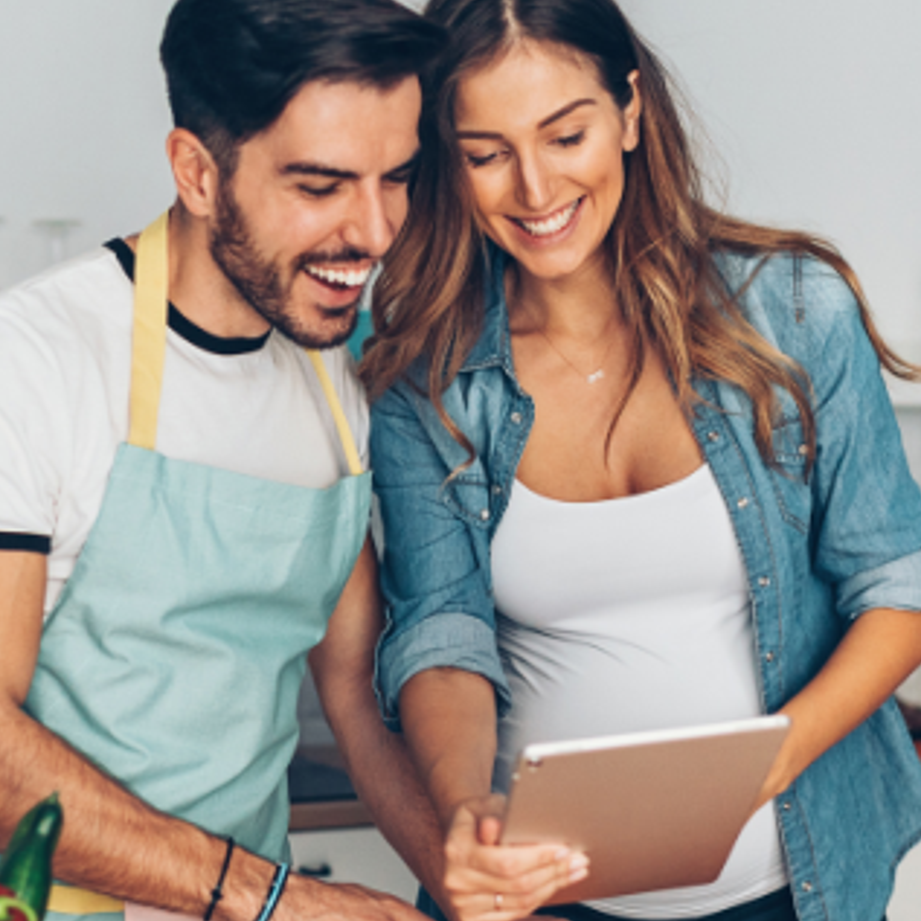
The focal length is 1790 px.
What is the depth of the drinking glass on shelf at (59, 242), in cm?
294.5
